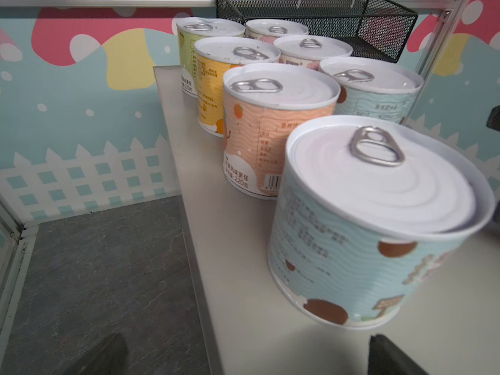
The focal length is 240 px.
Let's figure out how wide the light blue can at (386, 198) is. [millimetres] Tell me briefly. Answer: About 96 millimetres, judging by the image.
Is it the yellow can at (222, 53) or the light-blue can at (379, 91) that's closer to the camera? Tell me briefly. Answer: Closer: the light-blue can
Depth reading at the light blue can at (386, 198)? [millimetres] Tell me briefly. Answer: Estimated at 84 millimetres.
